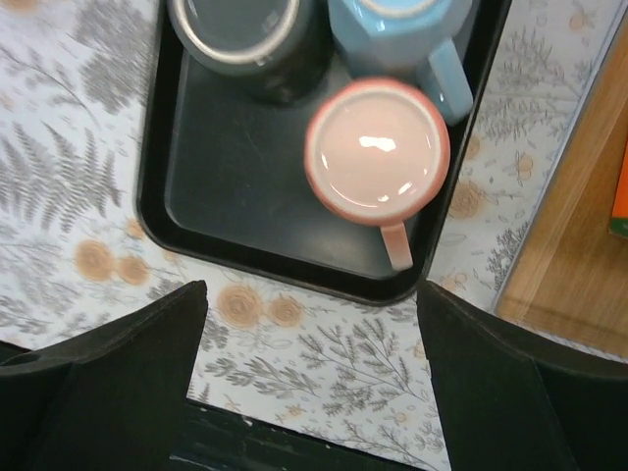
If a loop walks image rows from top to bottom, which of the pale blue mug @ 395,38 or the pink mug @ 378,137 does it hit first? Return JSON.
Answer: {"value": "the pale blue mug"}
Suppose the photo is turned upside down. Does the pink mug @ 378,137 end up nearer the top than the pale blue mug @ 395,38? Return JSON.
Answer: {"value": "yes"}
